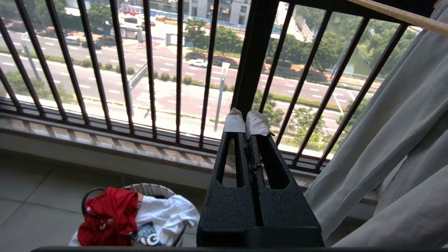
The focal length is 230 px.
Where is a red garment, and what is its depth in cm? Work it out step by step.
Position in the image: (111, 208)
Edges: (84, 216), (135, 216)
Apparent size = 135 − 84 = 51 px
Physical size ≈ 17.9 cm
Depth = focal length × physical size / apparent size = 230 × 17.9 / 51 = 80.7 cm
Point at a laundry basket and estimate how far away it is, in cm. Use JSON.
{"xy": [153, 190], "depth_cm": 98.0}
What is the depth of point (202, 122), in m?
1.10
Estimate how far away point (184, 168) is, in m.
1.18
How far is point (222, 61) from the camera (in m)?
0.94
